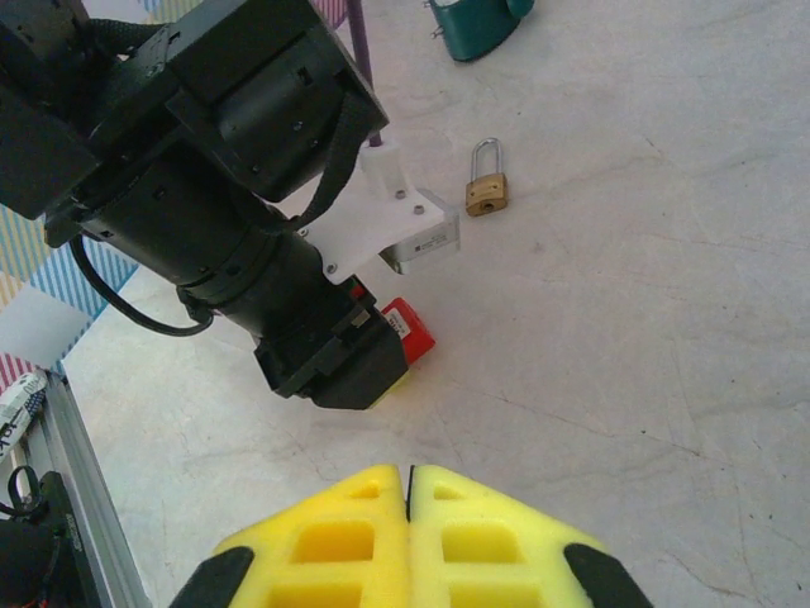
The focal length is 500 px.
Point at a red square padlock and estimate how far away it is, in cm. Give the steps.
Location: (418, 341)
Edges: (394, 299), (423, 355)
Apparent size = sqrt((423 - 394)^2 + (355 - 299)^2) = 63 px
True size: about 4.2 cm
Distance from the camera = focal length * true size / apparent size = 500 * 4.2 / 63 = 33.3 cm
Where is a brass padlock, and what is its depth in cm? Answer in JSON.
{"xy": [487, 190], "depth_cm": 35.8}
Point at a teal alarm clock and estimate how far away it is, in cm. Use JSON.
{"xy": [476, 25], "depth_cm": 44.4}
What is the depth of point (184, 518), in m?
0.37
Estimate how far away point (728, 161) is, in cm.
28.6
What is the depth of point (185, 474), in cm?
39.3
